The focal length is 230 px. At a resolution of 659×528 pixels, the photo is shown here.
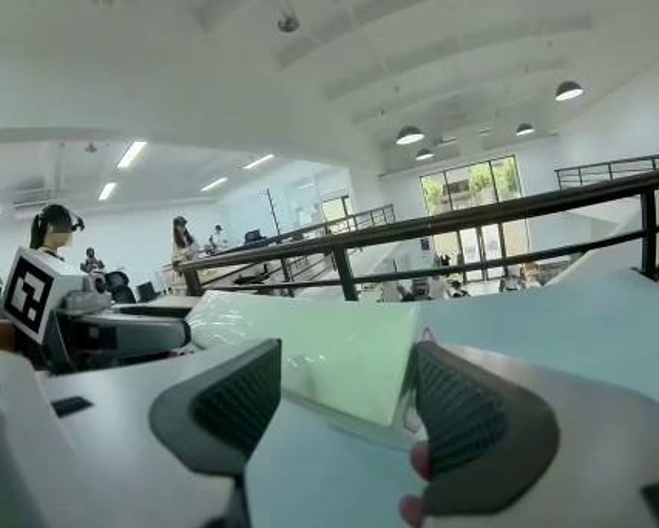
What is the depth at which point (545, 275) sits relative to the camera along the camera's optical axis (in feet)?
19.06

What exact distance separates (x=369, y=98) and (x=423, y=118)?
2.15 meters

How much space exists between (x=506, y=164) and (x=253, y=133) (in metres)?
7.21

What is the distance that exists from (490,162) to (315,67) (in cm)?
581.5

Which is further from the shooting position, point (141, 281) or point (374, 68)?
point (141, 281)

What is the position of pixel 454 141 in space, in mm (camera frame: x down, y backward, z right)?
(-3511, -5608, 3670)

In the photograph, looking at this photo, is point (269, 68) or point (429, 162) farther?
point (429, 162)

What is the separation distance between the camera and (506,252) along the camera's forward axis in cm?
704.9

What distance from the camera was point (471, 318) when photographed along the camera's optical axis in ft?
2.01

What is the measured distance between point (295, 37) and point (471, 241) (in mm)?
8247

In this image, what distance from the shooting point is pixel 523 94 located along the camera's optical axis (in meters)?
3.96

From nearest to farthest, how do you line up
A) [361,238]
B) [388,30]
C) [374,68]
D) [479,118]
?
[361,238] → [388,30] → [374,68] → [479,118]

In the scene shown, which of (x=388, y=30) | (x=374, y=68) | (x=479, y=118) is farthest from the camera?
(x=479, y=118)

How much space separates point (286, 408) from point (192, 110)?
8.666ft

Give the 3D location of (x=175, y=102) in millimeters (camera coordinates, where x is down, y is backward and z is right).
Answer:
(-1484, -1675, -1525)

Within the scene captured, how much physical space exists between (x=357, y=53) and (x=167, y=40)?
2.99 m

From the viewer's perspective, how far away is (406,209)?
22.959ft

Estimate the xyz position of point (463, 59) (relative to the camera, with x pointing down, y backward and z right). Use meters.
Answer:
(-4.026, -3.109, 2.698)

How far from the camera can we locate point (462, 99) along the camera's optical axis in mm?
4584

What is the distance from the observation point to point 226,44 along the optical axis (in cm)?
204.1

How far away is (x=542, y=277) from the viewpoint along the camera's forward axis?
19.140 feet

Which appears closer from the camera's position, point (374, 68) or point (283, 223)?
point (374, 68)

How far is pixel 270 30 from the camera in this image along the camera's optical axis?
2.12 metres
